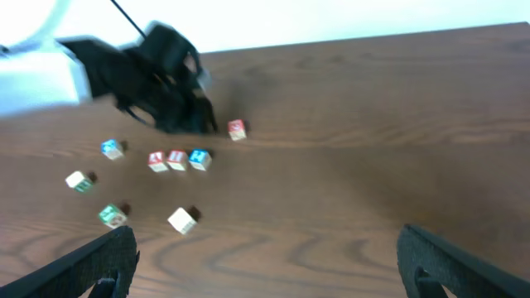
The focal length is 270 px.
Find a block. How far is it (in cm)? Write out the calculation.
Position in the image: (199, 160)
Edge pixels: (191, 154), (210, 164)
Size in the image = √((210 − 191)² + (164 − 154)²) = 21 px
Real size ≈ 4.2 cm
Depth = focal length × real size / size in the image = 270 × 4.2 / 21 = 54.0 cm
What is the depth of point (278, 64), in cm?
70.0
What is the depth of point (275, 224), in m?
0.465
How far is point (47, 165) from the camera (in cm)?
63.2
